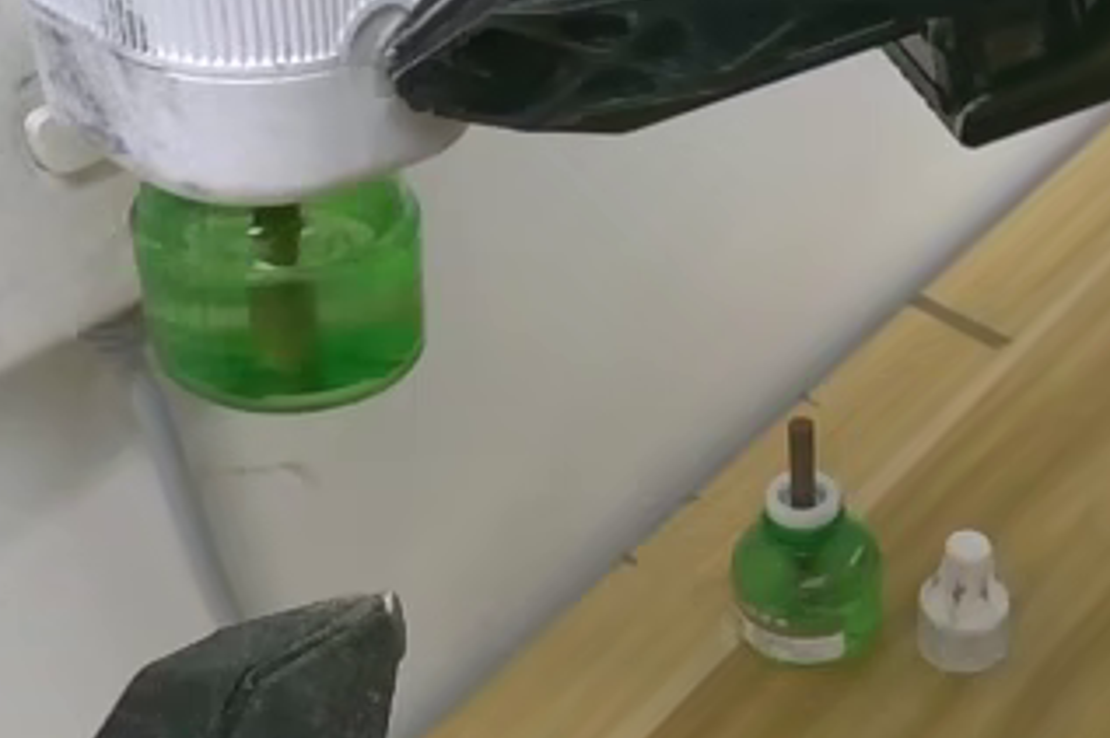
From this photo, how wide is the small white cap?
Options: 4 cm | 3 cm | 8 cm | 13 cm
3 cm
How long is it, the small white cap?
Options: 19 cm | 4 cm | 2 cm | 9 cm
4 cm
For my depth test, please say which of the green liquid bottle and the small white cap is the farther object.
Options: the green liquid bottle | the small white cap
the small white cap
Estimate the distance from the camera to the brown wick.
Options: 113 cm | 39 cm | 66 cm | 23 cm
39 cm
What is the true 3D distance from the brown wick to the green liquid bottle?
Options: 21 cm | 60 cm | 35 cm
21 cm
